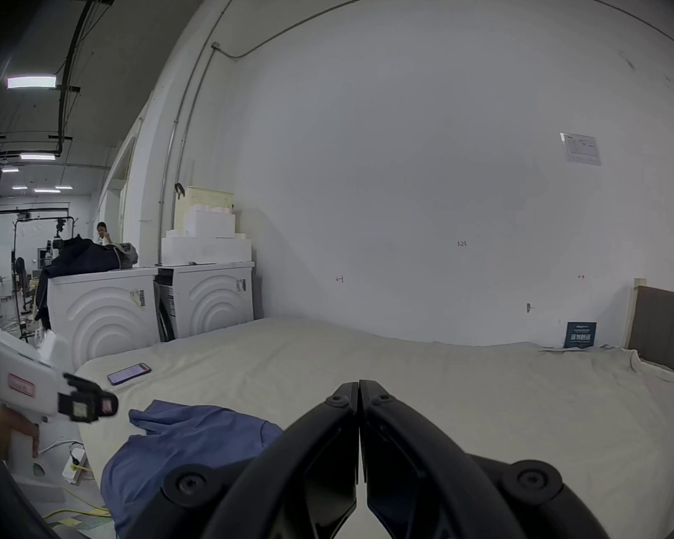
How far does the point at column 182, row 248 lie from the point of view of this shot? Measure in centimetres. ~112.7 centimetres
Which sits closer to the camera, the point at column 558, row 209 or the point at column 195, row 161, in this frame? The point at column 558, row 209
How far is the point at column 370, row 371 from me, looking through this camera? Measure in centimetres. ~74.0 centimetres
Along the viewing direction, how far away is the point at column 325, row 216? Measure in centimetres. ~137.5 centimetres
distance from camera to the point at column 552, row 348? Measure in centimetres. ~73.6 centimetres
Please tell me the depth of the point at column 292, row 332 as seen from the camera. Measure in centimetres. ~116.8 centimetres
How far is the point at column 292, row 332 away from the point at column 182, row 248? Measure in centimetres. ~73.4 centimetres
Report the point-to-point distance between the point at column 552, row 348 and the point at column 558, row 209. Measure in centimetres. ~63.8 centimetres
